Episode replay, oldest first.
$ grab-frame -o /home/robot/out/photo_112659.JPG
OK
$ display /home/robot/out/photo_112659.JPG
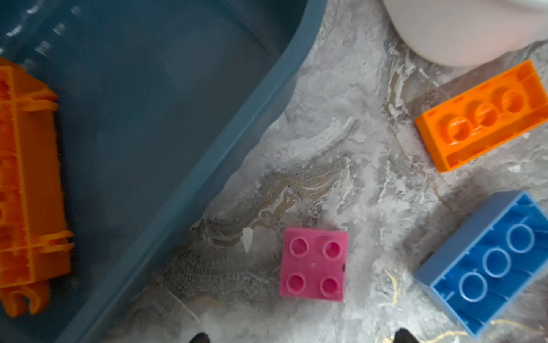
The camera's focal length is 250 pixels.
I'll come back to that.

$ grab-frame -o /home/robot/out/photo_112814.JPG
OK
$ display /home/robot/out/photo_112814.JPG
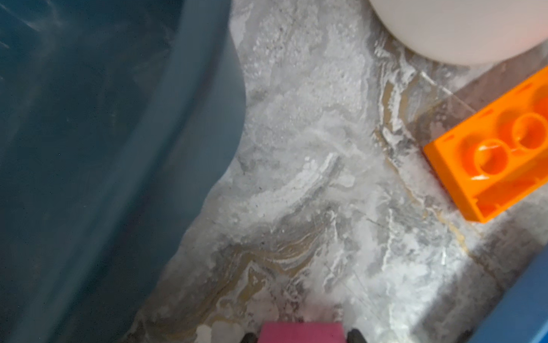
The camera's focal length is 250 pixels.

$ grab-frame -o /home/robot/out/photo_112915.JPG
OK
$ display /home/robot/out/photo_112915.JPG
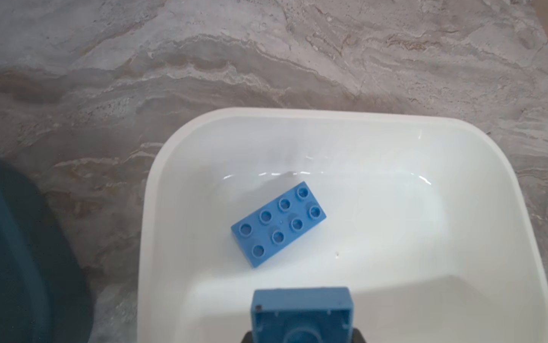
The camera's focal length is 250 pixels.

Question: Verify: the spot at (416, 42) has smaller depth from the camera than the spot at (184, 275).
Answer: No

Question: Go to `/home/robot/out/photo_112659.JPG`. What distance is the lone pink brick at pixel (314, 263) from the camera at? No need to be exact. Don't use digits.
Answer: One hundred twenty millimetres

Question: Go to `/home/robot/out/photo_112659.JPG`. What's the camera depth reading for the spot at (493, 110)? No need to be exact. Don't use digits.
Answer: One hundred twenty-seven millimetres

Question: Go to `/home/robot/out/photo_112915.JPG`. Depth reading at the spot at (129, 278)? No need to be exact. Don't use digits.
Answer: One hundred seventy-five millimetres

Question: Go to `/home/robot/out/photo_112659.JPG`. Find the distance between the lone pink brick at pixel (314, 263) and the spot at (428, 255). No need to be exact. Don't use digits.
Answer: Sixty-eight millimetres

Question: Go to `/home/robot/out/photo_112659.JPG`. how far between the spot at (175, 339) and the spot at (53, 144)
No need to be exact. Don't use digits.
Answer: One hundred nineteen millimetres

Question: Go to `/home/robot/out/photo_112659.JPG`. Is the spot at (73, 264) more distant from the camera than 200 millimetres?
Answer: No

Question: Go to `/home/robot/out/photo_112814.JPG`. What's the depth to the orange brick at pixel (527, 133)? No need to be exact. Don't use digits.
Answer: Eighty-seven millimetres

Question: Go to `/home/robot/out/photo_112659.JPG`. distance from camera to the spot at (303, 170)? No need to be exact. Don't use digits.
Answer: One hundred forty-five millimetres

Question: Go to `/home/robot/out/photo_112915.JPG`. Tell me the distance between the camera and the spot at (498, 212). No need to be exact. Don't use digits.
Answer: One hundred seventy-five millimetres

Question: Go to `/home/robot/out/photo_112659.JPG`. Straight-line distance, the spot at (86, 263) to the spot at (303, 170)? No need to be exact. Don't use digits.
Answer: One hundred twenty-eight millimetres

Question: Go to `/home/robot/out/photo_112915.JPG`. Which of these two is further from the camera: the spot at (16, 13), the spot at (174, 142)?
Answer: The spot at (16, 13)

